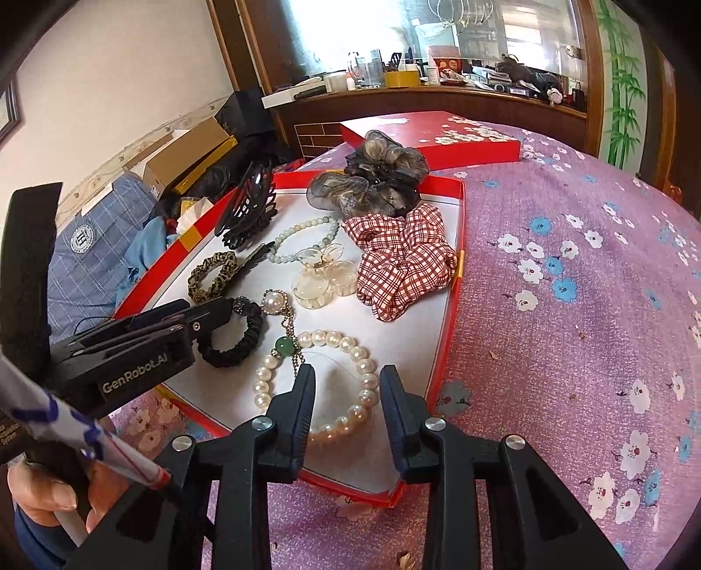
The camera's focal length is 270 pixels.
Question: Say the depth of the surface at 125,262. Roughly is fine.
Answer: approximately 0.83 m

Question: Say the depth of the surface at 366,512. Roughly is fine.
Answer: approximately 0.10 m

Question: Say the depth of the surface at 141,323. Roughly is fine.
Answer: approximately 0.15 m

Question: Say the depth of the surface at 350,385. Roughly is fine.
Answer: approximately 0.14 m

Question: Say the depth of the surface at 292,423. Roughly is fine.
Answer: approximately 0.08 m

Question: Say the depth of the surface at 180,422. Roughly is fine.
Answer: approximately 0.14 m

